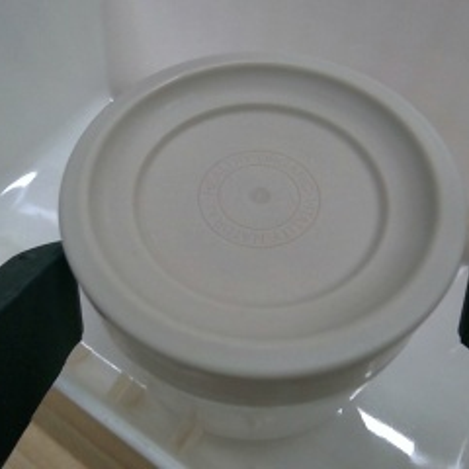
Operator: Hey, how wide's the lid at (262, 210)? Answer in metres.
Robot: 0.08 metres
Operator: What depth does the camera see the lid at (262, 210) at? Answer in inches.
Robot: 3 inches from the camera.
